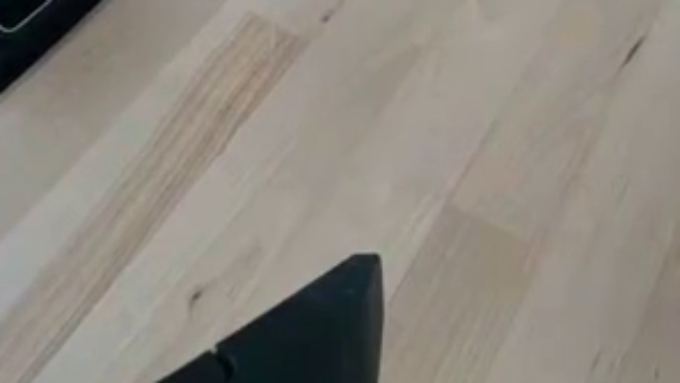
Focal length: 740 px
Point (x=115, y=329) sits 11.5in from the camera.
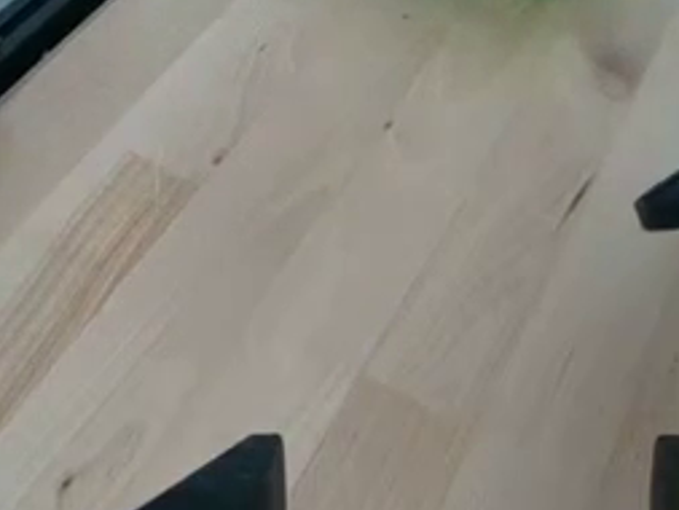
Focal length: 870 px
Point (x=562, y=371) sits 12.8in from the camera.
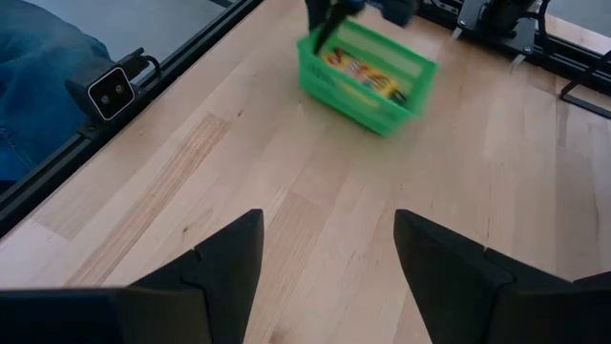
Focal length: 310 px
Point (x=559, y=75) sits 19.7in from the camera.
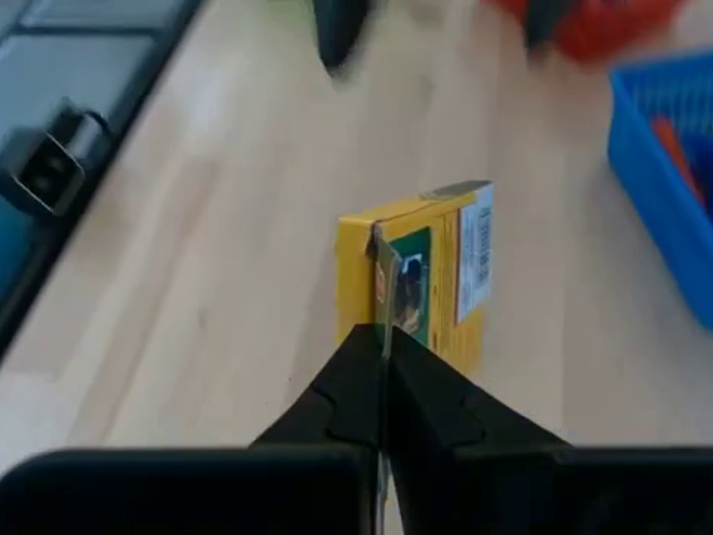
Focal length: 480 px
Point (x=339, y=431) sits 2.4in from the camera.
